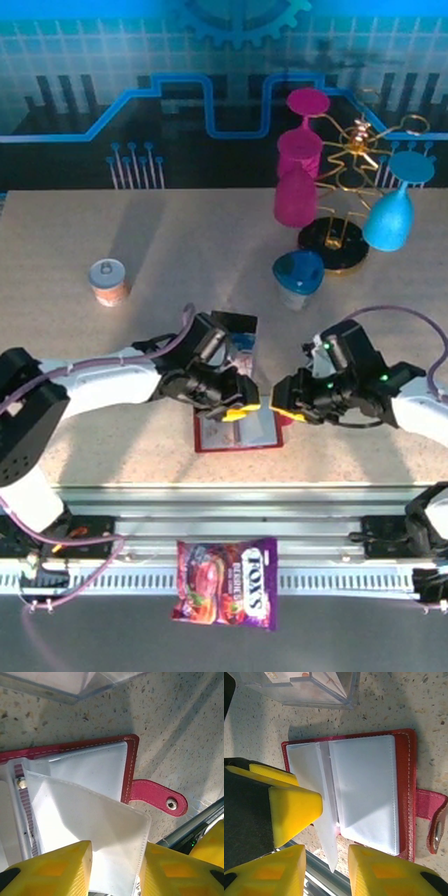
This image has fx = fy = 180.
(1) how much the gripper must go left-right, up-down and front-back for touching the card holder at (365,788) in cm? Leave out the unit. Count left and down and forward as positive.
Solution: (-3, -1, +6)
